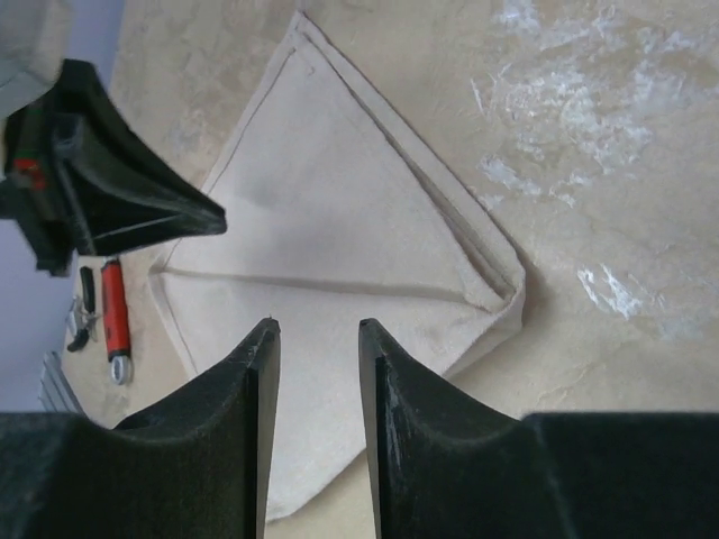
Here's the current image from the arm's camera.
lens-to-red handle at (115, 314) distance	0.495 m
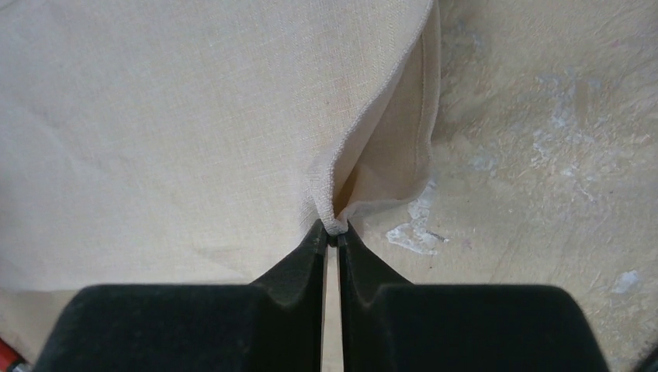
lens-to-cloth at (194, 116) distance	0.230 m
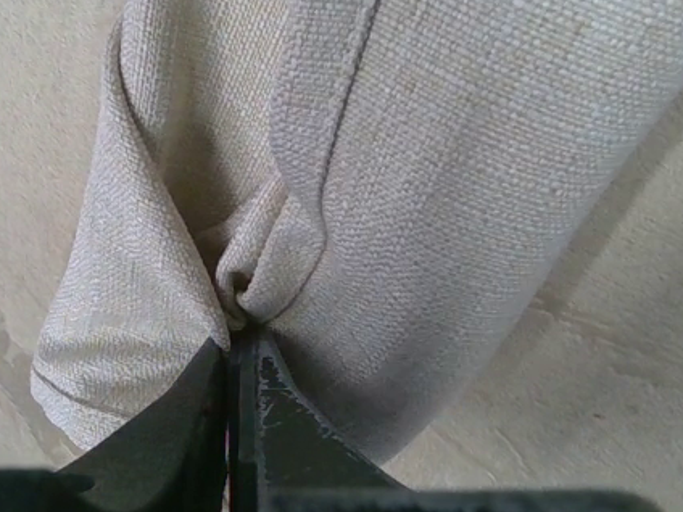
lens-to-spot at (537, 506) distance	0.035 m
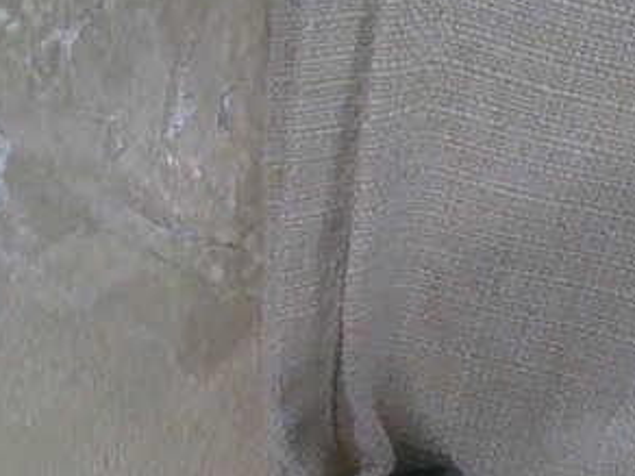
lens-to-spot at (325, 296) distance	0.137 m
